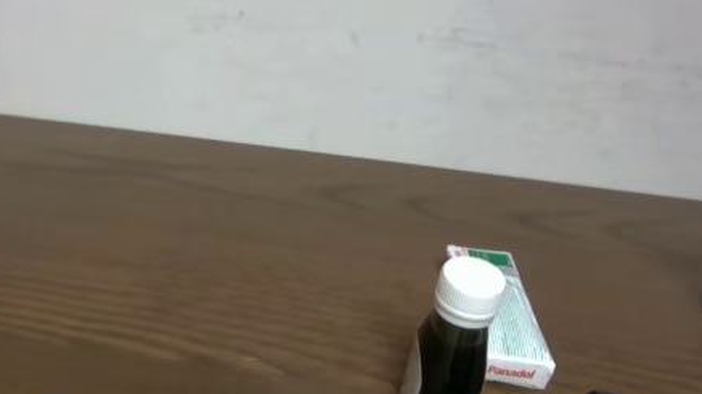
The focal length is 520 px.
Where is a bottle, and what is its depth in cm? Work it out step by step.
Location: (444, 380)
Edge pixels: (411, 350), (483, 370)
Size in pixels = √((483 − 411)² + (370 − 350)²) = 75 px
Physical size ≈ 3.6 cm
Distance from the camera = focal length × physical size ÷ size in pixels = 520 × 3.6 ÷ 75 = 25.0 cm
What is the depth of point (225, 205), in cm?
49.9
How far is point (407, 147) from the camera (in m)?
0.60
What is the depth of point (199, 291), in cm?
38.7
